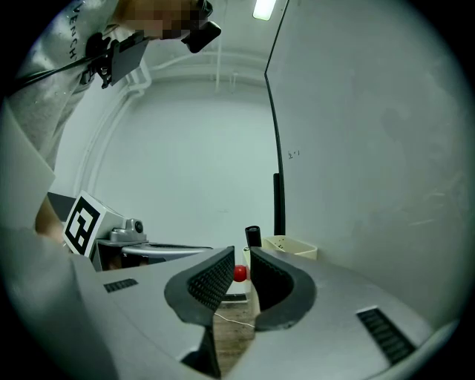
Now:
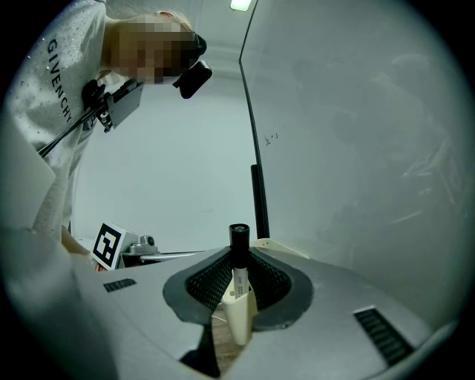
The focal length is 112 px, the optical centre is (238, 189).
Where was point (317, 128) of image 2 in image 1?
[330, 153]
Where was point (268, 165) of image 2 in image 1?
[289, 176]
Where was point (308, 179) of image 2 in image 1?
[320, 191]
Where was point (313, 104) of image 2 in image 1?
[329, 134]
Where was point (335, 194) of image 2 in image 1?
[338, 203]
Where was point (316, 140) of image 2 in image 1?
[328, 162]
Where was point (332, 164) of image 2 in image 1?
[338, 181]
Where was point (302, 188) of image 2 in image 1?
[315, 197]
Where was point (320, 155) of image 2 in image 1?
[330, 174]
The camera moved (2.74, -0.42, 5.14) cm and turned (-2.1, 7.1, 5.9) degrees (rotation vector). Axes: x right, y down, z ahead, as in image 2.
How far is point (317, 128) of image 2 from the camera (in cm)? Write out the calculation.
Match in image 1: (330, 153)
Lens distortion: too large to triangulate
Depth ≈ 10.5 cm
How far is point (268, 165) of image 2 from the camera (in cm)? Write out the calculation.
Match in image 1: (289, 176)
Lens distortion: small
Corrected for the turn = (289, 176) rotated by (2.1, -7.1, -5.9) degrees = (272, 168)
Disparity in x = 272 − 268 = 4 px, too small to triangulate
Depth ≈ 22.9 cm
